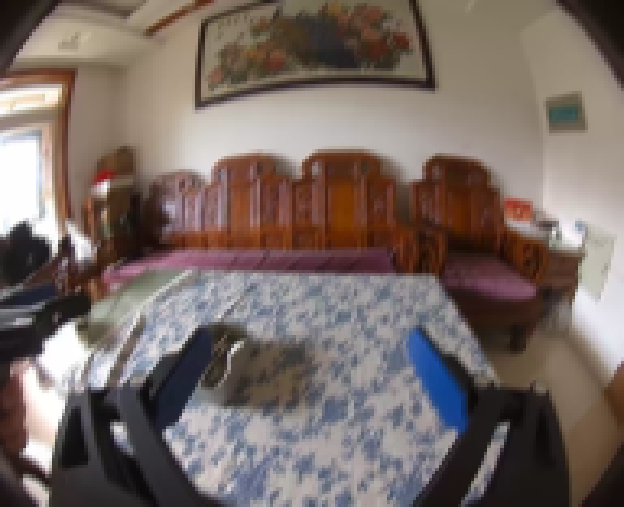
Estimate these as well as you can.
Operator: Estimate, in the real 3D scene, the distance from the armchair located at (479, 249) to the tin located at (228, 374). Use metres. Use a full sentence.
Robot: The distance from the armchair located at (479, 249) to the tin located at (228, 374) is 1.64m.
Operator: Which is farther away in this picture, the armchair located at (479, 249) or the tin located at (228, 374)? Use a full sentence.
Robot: Of the two, the armchair located at (479, 249) and the tin located at (228, 374), the farther is the armchair.
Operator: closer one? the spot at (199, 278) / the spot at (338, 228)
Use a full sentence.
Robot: Checking the spot at (199, 278) against the spot at (338, 228), the one with less depth is the spot at (199, 278).
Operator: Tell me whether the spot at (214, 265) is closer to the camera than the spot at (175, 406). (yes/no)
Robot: No.
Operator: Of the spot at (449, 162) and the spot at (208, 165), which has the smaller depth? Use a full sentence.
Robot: Looking at the spot at (449, 162) and the spot at (208, 165), the camera sits closer to the spot at (449, 162).
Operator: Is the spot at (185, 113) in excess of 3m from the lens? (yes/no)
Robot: No.
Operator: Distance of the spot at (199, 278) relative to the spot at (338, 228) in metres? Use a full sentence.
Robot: The direct distance between the spot at (338, 228) and the spot at (199, 278) works out to 0.92m.
